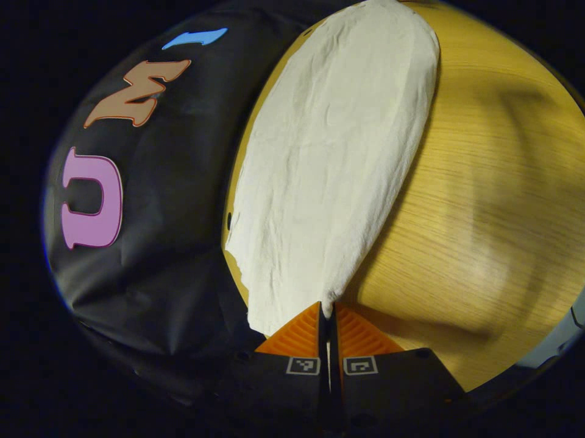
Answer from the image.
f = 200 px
(1) What distance separates the surface at (247, 128) from the surface at (220, 188) in centimetres?
Solution: 23.7
(2) Next, the distance between the surface at (252, 103) and the surface at (321, 352). (Unit: centimetres)
Solution: 70.9
(3) Find the black cloth wall and give the pixel.
Solution: (167, 201)
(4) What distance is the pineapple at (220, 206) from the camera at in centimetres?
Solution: Not found
